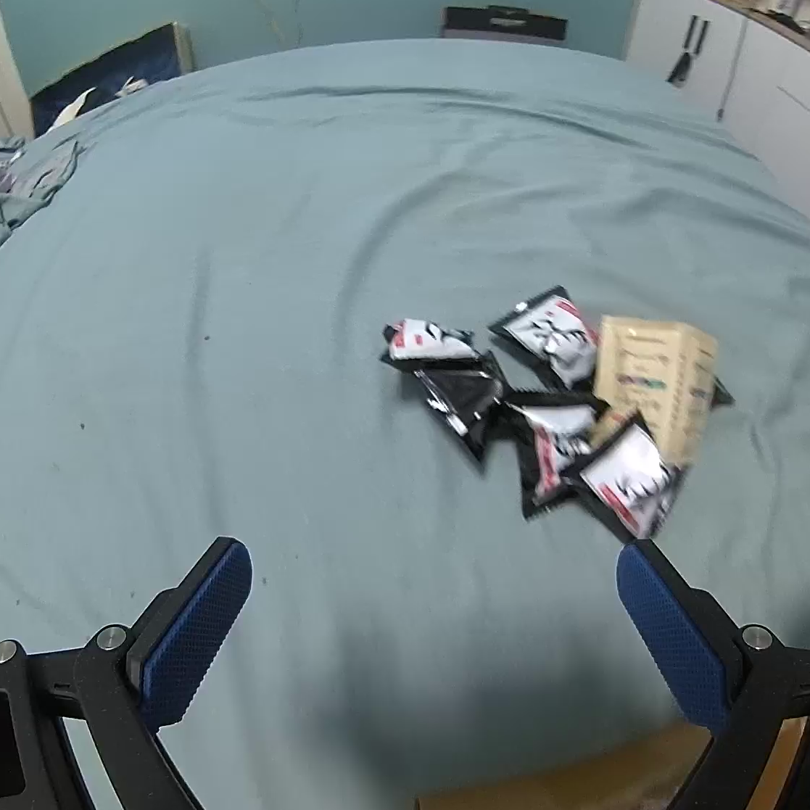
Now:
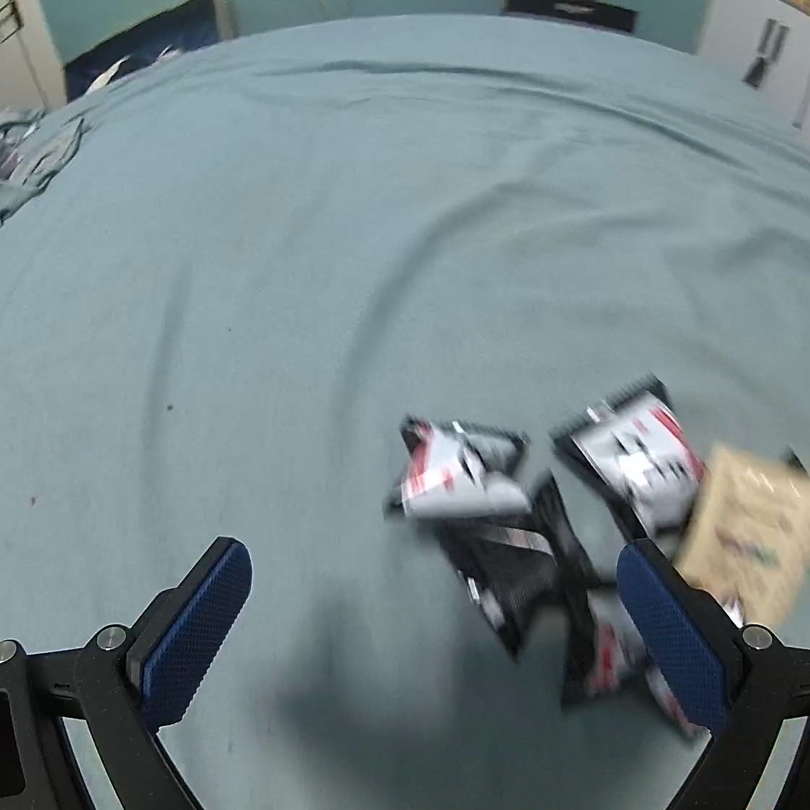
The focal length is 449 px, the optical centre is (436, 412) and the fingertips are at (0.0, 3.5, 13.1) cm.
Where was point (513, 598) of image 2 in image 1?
[470, 413]
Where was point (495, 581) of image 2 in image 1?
[457, 404]
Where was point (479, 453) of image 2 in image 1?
[439, 326]
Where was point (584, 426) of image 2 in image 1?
[510, 317]
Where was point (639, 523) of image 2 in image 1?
[556, 375]
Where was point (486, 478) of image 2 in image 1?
[444, 337]
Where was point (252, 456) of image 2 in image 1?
[276, 362]
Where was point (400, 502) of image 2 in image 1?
[388, 356]
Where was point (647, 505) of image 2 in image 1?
[560, 361]
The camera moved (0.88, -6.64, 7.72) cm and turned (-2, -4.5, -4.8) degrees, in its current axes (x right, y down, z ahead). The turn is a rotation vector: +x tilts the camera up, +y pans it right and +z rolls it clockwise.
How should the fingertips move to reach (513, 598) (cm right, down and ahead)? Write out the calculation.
Match in image 1: (470, 413)
Lens distortion: small
Corrected for the turn = (470, 413) rotated by (2, 4.5, 4.8) degrees = (506, 402)
Disparity in y = 402 - 598 = -196 px
Pixels from centre = 402 - 412 = -10 px
Depth = (focal length * move down - pixels from centre * move ahead) / disparity = (449 * (-6.64) - (-10) * 7.72) / (-196) = (-2981.36 - (-77.2)) / (-196) = -2904.16 / (-196) = 14.8 cm
Right of the camera ≈ 2.7 cm
Down from the camera ≈ 6.6 cm
From the fingertips = (right, down, depth) - fingertips = (2.7, 6.6, 14.8) - (0.0, 3.5, 13.1) = (2.7, 3.1, 1.7) cm
If I closed now, would that point be between the fingertips? no
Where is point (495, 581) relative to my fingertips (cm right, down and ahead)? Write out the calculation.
Match in image 1: (457, 404)
Lens distortion: small
Corrected for the turn = (457, 404) rotated by (2, 4.5, 4.8) degrees = (494, 391)
Disparity in y = 391 - 581 = -190 px
Pixels from centre = 391 - 412 = -21 px
Depth = (focal length * move down - pixels from centre * move ahead) / disparity = (449 * (-6.64) - (-21) * 7.72) / (-190) = (-2981.36 - (-162.12)) / (-190) = -2819.24 / (-190) = 14.8 cm
Right of the camera ≈ 2.1 cm
Down from the camera ≈ 5.9 cm
From the fingertips = (right, down, depth) - fingertips = (2.1, 5.9, 14.8) - (0.0, 3.5, 13.1) = (2.1, 2.4, 1.7) cm
If I closed now, would that point be between the fingertips? no
